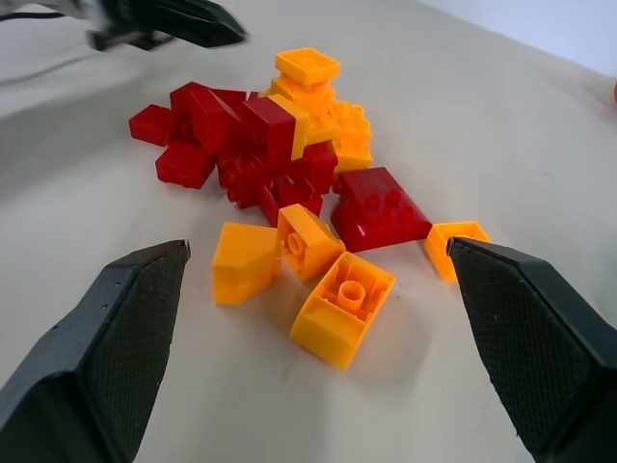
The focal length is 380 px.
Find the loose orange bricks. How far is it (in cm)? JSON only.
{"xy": [341, 309], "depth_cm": 18.0}
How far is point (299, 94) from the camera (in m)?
0.24
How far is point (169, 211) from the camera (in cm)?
22.8
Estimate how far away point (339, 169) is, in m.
0.27
